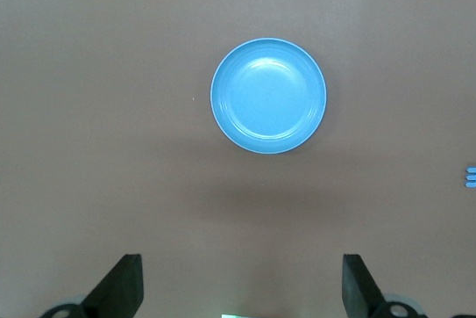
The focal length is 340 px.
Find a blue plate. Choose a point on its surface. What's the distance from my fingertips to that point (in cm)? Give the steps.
Where the fingertips would meet: pixel (243, 261), depth ≈ 16.4 cm
Blue plate: pixel (268, 89), depth ≈ 59.3 cm
Ahead = object depth - fingertip depth = 59.3 - 16.4 = 42.9 cm
Right of the fingertips ≈ 1.7 cm
Down from the fingertips ≈ -13.8 cm
Total distance = √(ahead² + right² + down²) = √(42.9² + 1.7² + (-13.8)²) = 45.1 cm
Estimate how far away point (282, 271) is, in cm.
66.9
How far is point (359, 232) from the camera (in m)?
0.65
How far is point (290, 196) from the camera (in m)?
0.64
